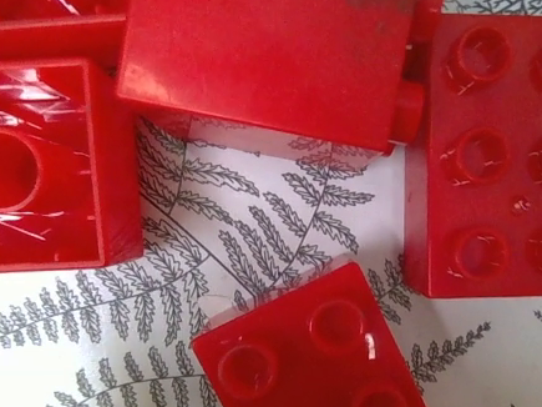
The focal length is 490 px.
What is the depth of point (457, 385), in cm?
10.5
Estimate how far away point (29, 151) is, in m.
0.08
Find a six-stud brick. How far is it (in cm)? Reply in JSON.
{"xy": [508, 155], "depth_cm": 7.9}
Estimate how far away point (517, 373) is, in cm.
10.6
